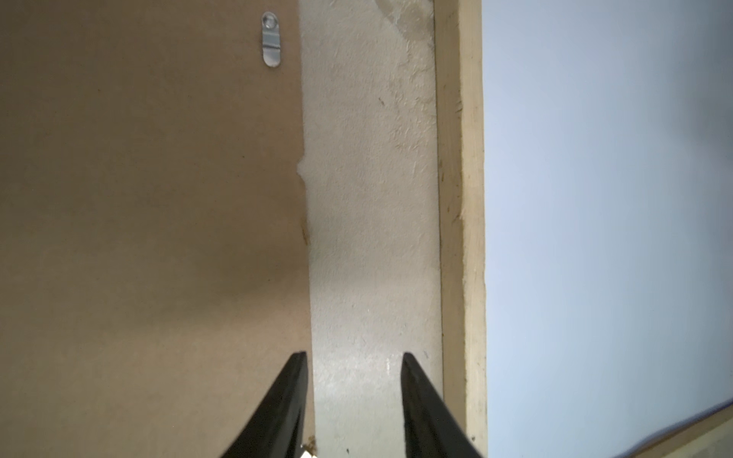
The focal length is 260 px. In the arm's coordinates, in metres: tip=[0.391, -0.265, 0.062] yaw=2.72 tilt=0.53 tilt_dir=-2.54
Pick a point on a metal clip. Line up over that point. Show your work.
Metal clip: at (271, 24)
Spot straight below the gripper: (325, 321)
Offset right in the picture ≈ -0.025 m
Offset up in the picture ≈ 0.137 m
Picture right, in the arm's axes = (cos(yaw), sin(yaw)) = (cos(2.72), sin(2.72)) = (-0.912, 0.409)
Picture up, in the arm's axes = (-sin(yaw), cos(yaw)) = (-0.409, -0.912)
Move = offset right × picture right + offset up × picture up = -0.025 × (-0.912, 0.409) + 0.137 × (-0.409, -0.912) = (-0.033, -0.135) m
New position = tip + move = (0.391, -0.265) + (-0.033, -0.135) = (0.358, -0.400) m
Distance to move = √((-0.033)² + (-0.135)²) = 0.139 m
Already lined up (within 0.02 m)? 0.139 ≥ 0.02, so no
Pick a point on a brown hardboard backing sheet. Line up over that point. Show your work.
Brown hardboard backing sheet: at (156, 307)
Spot straight below the gripper: (325, 321)
Offset right in the picture ≈ -0.075 m
Offset up in the picture ≈ 0.014 m
Picture right, in the arm's axes = (cos(yaw), sin(yaw)) = (cos(2.72), sin(2.72)) = (-0.912, 0.409)
Picture up, in the arm's axes = (-sin(yaw), cos(yaw)) = (-0.409, -0.912)
Move = offset right × picture right + offset up × picture up = -0.075 × (-0.912, 0.409) + 0.014 × (-0.409, -0.912) = (0.063, -0.043) m
New position = tip + move = (0.391, -0.265) + (0.063, -0.043) = (0.454, -0.308) m
Distance to move = √(0.063² + (-0.043)²) = 0.076 m
Already lined up (within 0.02 m)? 0.076 ≥ 0.02, so no
